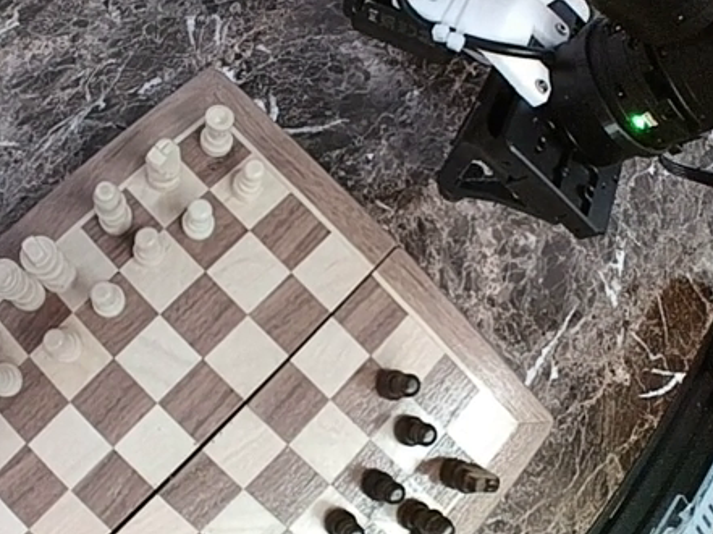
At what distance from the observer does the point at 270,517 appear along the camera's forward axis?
248 mm

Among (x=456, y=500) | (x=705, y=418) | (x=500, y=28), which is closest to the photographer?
(x=500, y=28)

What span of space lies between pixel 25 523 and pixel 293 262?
0.615 feet

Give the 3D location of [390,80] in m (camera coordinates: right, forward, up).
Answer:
(0.024, 0.350, 0.122)

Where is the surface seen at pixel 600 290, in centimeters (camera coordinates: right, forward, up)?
(17.3, 36.9, -1.6)

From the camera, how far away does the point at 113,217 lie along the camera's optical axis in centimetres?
23.4

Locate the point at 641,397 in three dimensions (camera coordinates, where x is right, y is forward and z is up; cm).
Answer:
(20.9, 36.3, -9.3)

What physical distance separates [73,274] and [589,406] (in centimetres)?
32.4

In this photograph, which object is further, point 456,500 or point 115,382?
point 456,500

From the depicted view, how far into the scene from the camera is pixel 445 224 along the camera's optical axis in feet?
1.113

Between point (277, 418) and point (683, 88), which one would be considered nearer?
point (683, 88)

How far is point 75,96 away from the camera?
284mm

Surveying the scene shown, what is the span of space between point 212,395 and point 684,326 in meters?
0.359

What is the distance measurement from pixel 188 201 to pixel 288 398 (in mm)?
110

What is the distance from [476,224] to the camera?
34.6 centimetres

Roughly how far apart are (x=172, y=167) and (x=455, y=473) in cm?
20.4

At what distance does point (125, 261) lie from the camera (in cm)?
25.2

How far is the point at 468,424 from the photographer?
29.0 cm

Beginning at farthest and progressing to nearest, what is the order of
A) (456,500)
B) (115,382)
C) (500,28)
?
(456,500)
(115,382)
(500,28)

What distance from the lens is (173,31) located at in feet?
1.021

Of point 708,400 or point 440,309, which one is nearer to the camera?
point 440,309

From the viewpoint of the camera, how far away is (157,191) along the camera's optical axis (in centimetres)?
26.4

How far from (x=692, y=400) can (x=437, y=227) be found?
259 mm
